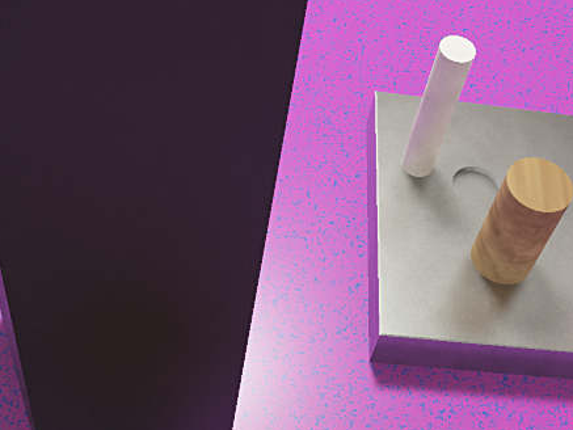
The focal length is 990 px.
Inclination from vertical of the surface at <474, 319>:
90 deg
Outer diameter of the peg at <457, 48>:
0.013 m
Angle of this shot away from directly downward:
37 deg
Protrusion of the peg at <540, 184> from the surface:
0.048 m
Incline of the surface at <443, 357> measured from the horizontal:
90 deg
